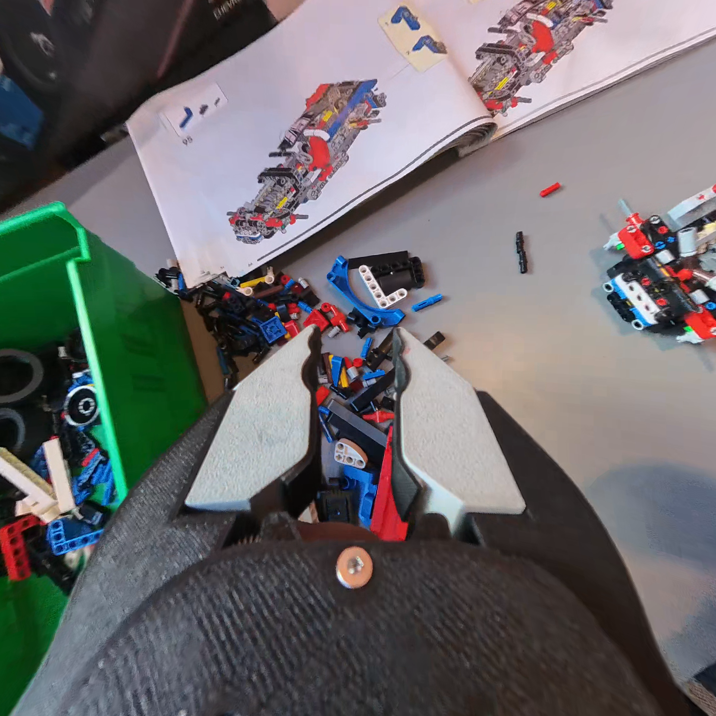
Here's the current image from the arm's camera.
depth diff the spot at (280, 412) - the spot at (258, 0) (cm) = -21.1
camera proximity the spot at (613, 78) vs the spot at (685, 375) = spot at (685, 375)
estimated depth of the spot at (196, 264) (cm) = 25.4
